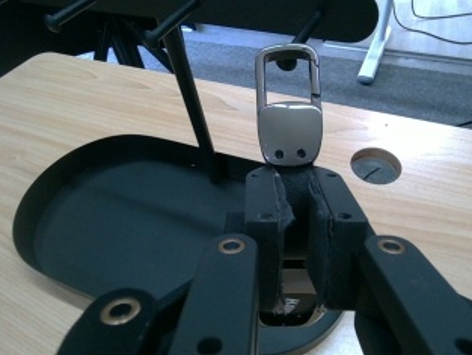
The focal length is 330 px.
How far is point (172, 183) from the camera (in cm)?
32.8
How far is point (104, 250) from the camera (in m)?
0.285
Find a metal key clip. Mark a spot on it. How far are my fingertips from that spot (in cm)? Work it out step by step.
Where the fingertips would meet: pixel (289, 194), depth ≈ 11.2 cm
Metal key clip: pixel (288, 120), depth ≈ 11.1 cm
Forward = object depth - fingertip depth = 11.1 - 11.2 = -0.1 cm
Right of the fingertips ≈ 0.0 cm
Down from the fingertips ≈ -2.5 cm
Total distance = sqrt(forward^2 + right^2 + down^2) = sqrt((-0.1)^2 + 0.0^2 + (-2.5)^2) = 2.5 cm
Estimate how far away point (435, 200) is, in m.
0.300
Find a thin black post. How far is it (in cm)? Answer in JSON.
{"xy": [174, 41], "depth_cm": 20.6}
